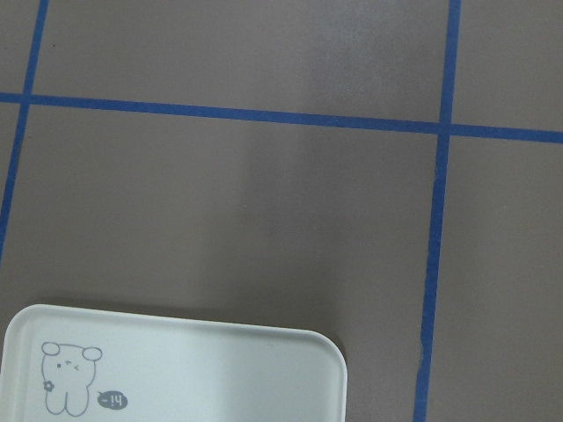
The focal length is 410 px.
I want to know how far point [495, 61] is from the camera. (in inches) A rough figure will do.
Roughly 14 inches

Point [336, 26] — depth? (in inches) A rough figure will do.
Roughly 15 inches

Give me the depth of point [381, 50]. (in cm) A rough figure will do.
Roughly 37 centimeters

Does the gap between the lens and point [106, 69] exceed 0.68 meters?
No

